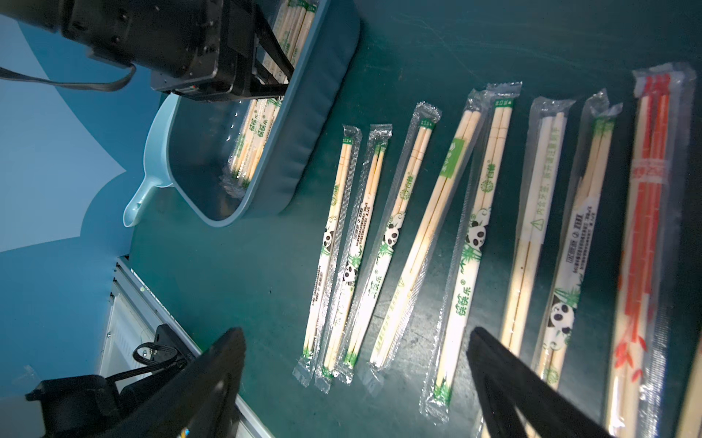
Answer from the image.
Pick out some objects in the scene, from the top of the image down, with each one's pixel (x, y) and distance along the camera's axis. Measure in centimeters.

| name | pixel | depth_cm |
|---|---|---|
| wrapped disposable chopsticks | [425, 116] | 19.8 |
| wrapped disposable chopsticks | [548, 118] | 15.8 |
| wrapped disposable chopsticks | [379, 135] | 21.8 |
| blue plastic bin | [202, 140] | 31.0 |
| light blue plastic scoop | [157, 174] | 38.4 |
| wrapped disposable chopsticks | [587, 178] | 14.5 |
| wrapped disposable chopsticks | [396, 319] | 19.8 |
| wrapped disposable chopsticks | [303, 371] | 24.2 |
| wrapped disposable chopsticks | [435, 400] | 18.1 |

